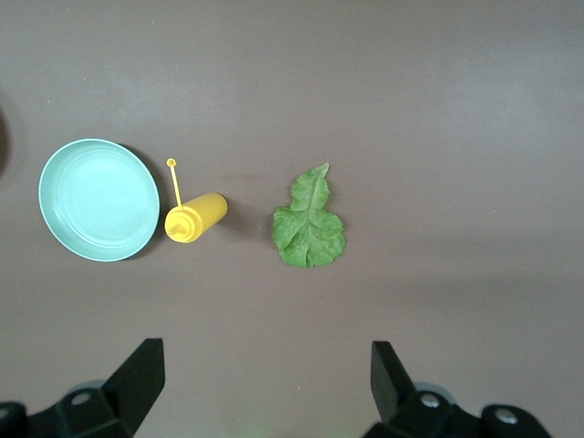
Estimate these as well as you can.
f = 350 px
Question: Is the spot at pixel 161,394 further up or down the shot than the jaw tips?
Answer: down

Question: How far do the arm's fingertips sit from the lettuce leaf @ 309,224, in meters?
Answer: 0.405 meters

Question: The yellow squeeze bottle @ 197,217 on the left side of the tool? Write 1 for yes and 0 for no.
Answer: 1

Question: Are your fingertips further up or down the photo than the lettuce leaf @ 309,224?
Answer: down

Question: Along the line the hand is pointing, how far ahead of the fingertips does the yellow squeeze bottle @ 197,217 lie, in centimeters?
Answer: 28.2 centimeters

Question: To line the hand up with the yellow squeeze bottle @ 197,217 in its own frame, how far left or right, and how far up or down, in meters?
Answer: 0.107 meters to the left; 0.031 meters up

